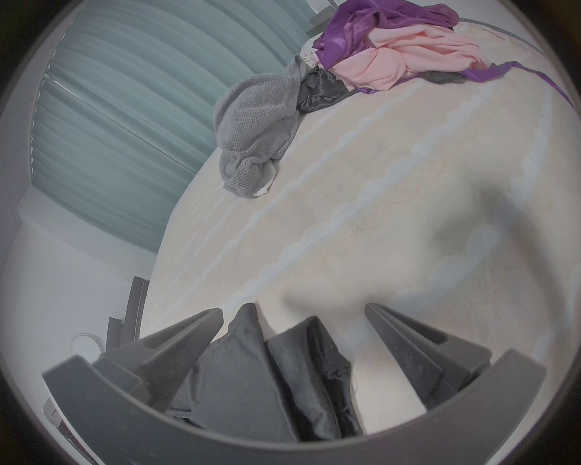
Looking through the camera, the spot at pixel <302, 142> is about twenty centimetres away.
The Euclidean distance from the spot at pixel <371, 126> to the spot at pixel <356, 177> measures seven centimetres.
The camera depth at the spot at pixel <382, 130> is twelve centimetres.
